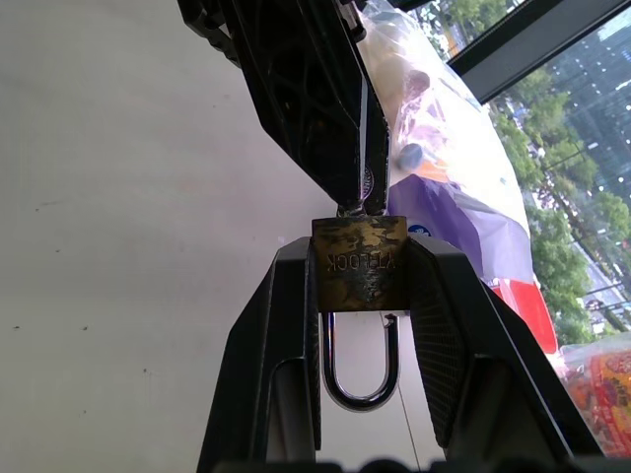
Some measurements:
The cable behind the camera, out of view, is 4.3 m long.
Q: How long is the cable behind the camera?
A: 4.3 m
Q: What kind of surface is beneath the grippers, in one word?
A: Table
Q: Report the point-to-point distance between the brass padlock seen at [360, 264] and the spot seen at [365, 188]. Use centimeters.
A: Roughly 2.5 cm.
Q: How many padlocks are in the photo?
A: Just one
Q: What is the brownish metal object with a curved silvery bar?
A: It is a padlock.
